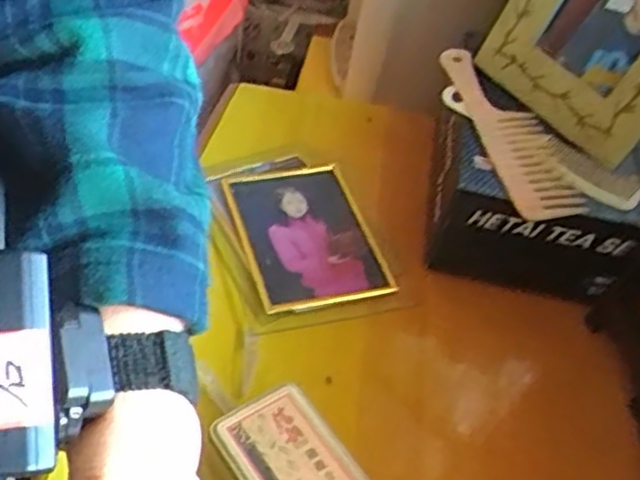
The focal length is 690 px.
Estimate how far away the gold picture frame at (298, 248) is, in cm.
70.9
